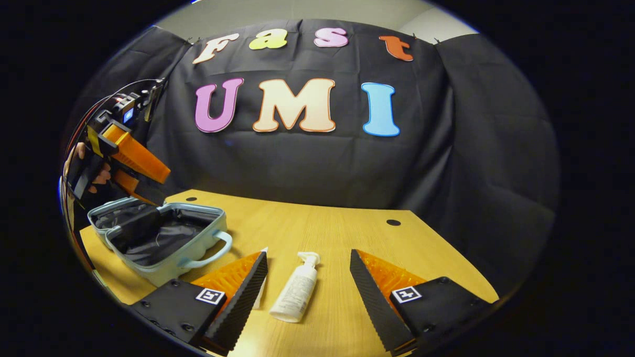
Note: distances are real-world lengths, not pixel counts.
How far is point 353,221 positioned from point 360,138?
0.389 meters

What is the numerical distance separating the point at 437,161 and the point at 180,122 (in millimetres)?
1364

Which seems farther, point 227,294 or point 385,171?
point 385,171

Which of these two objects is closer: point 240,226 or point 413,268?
point 413,268

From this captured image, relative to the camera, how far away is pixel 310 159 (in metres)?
0.691

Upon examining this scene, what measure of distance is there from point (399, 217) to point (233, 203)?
0.665 m

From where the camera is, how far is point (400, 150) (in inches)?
26.53

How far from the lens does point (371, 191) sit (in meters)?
0.701

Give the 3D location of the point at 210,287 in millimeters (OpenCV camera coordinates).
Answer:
(-65, 76, 65)

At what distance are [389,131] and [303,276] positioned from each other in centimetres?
69.5

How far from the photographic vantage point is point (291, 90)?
66.1 centimetres

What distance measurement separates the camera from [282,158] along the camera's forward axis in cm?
69.4

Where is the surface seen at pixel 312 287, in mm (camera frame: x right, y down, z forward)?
(-6, 193, 211)

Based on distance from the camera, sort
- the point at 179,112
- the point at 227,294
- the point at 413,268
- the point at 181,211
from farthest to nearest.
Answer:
the point at 179,112, the point at 181,211, the point at 413,268, the point at 227,294

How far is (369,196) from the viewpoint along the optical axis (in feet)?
2.313

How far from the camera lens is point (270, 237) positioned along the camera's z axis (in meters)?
0.398

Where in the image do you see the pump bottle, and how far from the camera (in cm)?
[296, 291], 18.8 cm

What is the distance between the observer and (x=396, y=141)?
670mm
